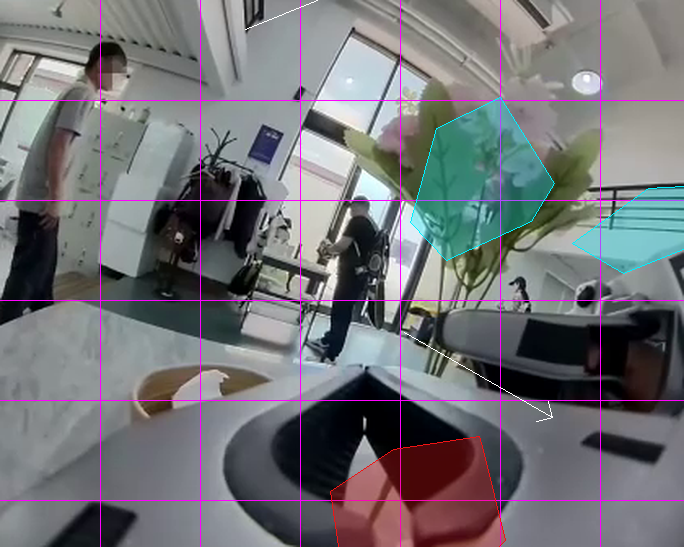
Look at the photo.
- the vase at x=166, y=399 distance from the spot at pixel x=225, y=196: 2.37 m
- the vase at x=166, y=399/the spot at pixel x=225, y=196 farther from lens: the spot at pixel x=225, y=196
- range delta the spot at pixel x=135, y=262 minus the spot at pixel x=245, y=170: -0.42 m
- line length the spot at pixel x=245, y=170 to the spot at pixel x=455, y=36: 3.99 m
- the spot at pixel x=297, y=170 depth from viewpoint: 3.22 m
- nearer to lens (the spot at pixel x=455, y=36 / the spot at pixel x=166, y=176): the spot at pixel x=166, y=176
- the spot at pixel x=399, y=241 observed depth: 3.92 m
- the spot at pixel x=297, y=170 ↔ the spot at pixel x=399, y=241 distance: 1.96 m
